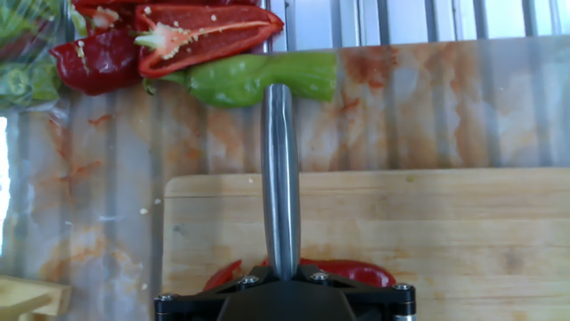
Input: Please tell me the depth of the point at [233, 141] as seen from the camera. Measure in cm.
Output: 34.5 centimetres.
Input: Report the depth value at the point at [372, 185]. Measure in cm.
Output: 31.7 centimetres.
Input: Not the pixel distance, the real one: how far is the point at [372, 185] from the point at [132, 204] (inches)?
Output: 8.0 inches.
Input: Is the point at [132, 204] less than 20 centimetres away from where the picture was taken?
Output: No.
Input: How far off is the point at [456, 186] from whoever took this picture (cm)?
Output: 31.2 centimetres.
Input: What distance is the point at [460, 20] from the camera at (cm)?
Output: 34.2 centimetres.
